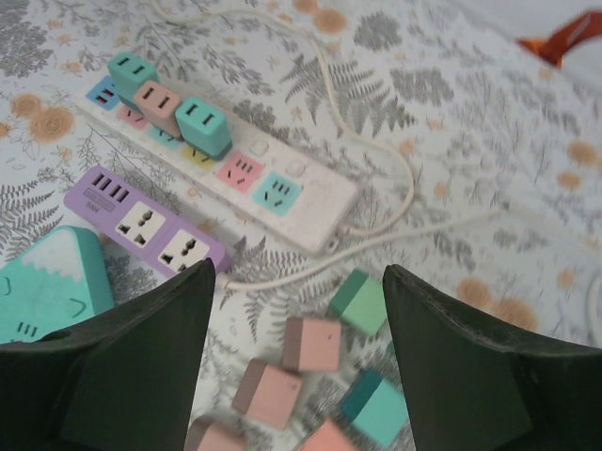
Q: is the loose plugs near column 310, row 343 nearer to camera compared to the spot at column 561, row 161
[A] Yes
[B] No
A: A
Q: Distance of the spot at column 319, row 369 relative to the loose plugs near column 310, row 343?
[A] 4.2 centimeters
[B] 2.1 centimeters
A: B
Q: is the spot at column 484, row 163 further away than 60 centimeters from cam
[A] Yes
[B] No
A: B
